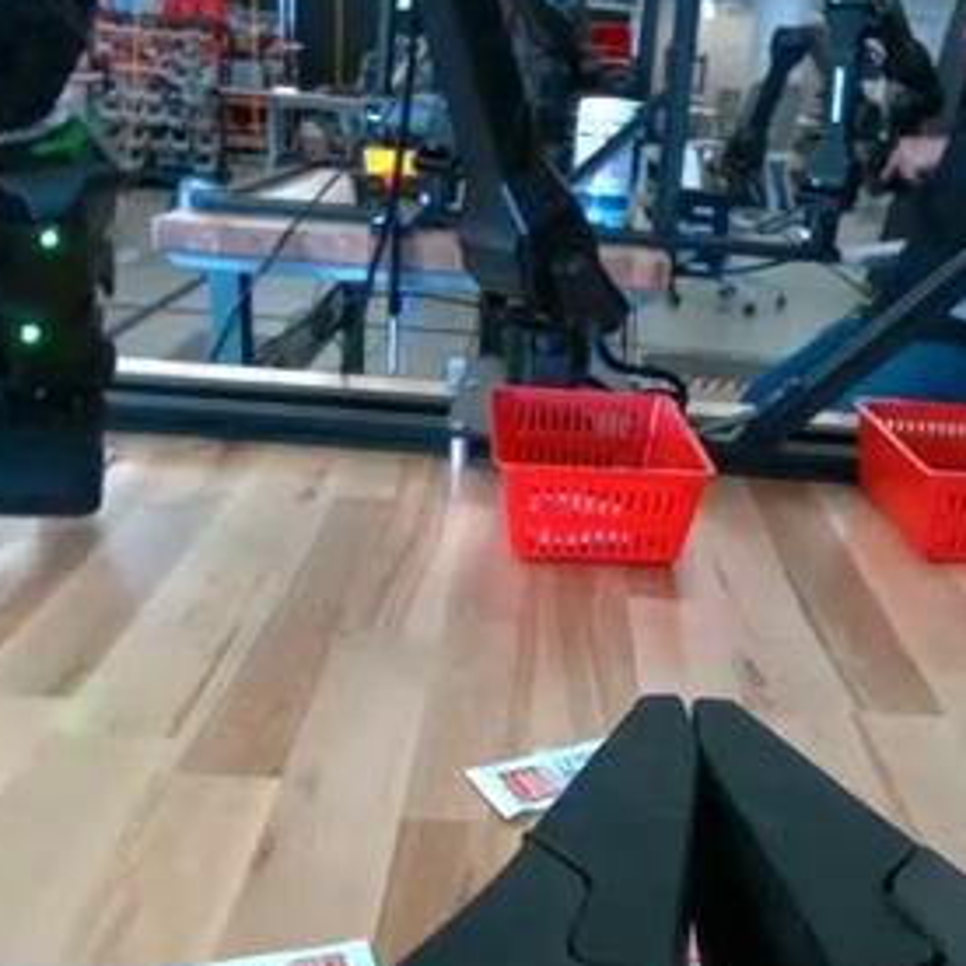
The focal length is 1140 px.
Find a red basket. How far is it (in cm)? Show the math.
Pixel: (628, 481)
Endpoints: (502, 476), (712, 476)
Size in pixels = 712 - 502 = 210 px
Physical size ≈ 10.9 cm
Distance = focal length * physical size / size in pixels = 1140 * 10.9 / 210 = 59.2 cm
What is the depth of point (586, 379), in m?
0.74
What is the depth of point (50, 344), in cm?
52.7
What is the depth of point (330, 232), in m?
1.76
